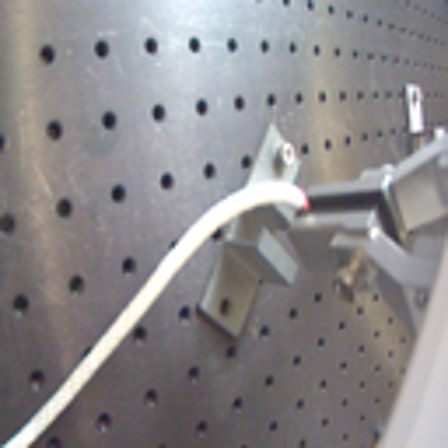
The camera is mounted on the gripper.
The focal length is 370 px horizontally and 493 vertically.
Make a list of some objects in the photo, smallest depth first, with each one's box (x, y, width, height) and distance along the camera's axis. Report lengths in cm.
1. gray metal bracket: [200, 126, 101, 210]; 18.0 cm
2. gray metal bracket: [406, 84, 18, 49]; 32.1 cm

